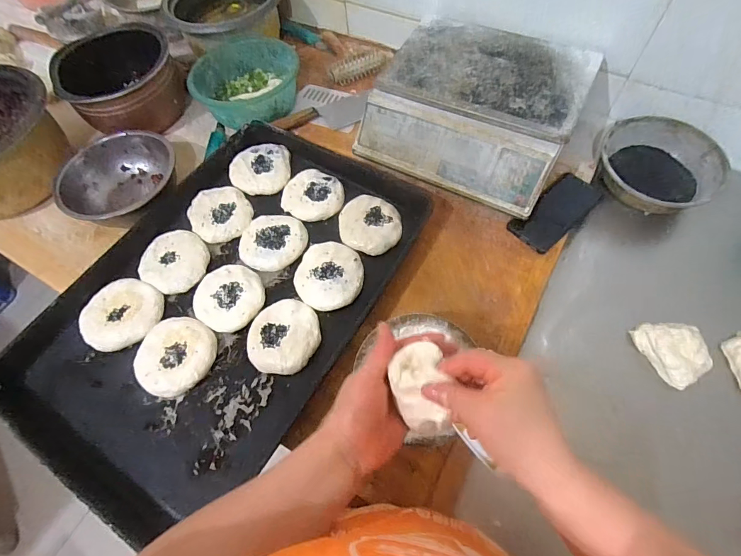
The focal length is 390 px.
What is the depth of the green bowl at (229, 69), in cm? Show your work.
Edge pixels: (187, 83), (297, 83)
Physical size ≈ 21.9 cm
Apparent size = 297 − 187 = 110 px
Depth = focal length × physical size ÷ apparent size = 390 × 21.9 ÷ 110 = 77.6 cm
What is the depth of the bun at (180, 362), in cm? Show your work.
Edge pixels: (134, 357), (216, 357)
Physical size ≈ 11.5 cm
Apparent size = 216 − 134 = 82 px
Depth = focal length × physical size ÷ apparent size = 390 × 11.5 ÷ 82 = 54.7 cm
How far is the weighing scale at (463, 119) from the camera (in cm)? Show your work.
Edge pixels: (385, 68), (570, 139)
Physical size ≈ 34.8 cm
Apparent size = √((570 − 385)² + (139 − 68)²) = 198 px
Depth = focal length × physical size ÷ apparent size = 390 × 34.8 ÷ 198 = 68.5 cm
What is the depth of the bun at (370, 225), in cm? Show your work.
Edge pixels: (338, 225), (402, 225)
Physical size ≈ 10.4 cm
Apparent size = 402 − 338 = 64 px
Depth = focal length × physical size ÷ apparent size = 390 × 10.4 ÷ 64 = 63.4 cm
